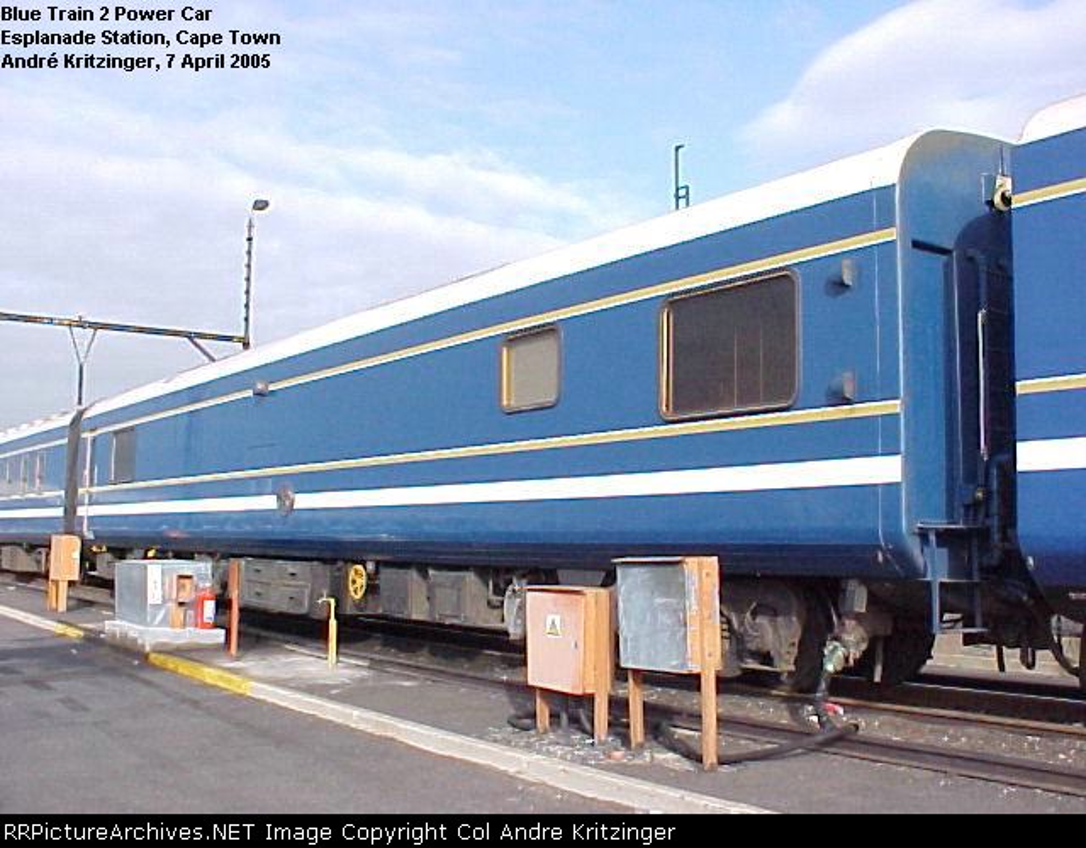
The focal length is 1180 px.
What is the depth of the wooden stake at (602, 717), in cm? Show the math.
Edges: (601, 690), (601, 743)
Actual size ≈ 31.9 cm
Size in the image = 743 - 690 = 53 px
Distance = focal length × actual size / size in the image = 1180 × 31.9 / 53 = 710.2 cm
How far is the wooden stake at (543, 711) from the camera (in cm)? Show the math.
Edges: (542, 689), (543, 733)
Actual size ≈ 28.0 cm
Size in the image = √((543 - 542)² + (733 - 689)²) = 44 px
Distance = focal length × actual size / size in the image = 1180 × 28.0 / 44 = 750.9 cm
